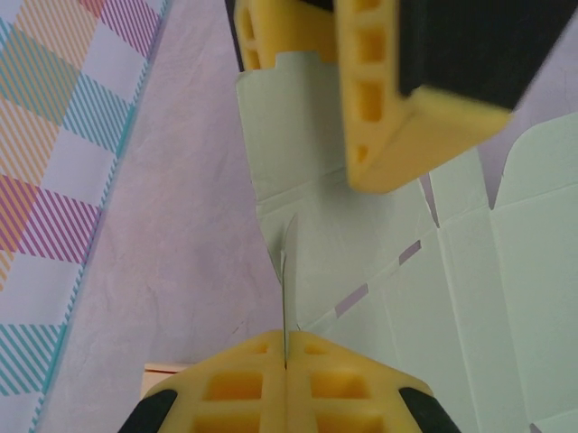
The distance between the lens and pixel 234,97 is 18 in.
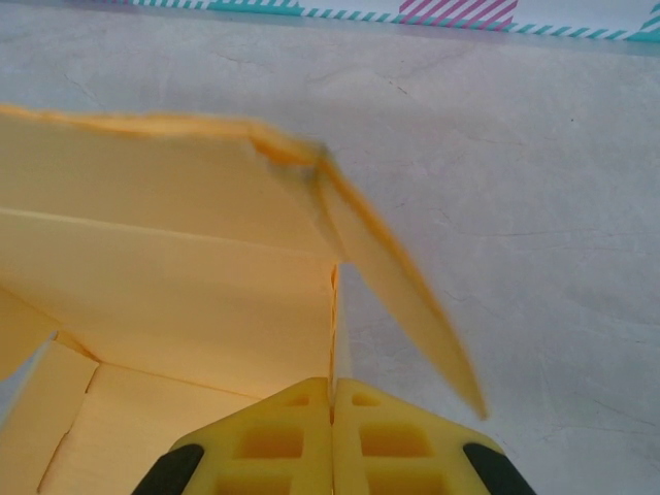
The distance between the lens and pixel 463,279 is 9 in.
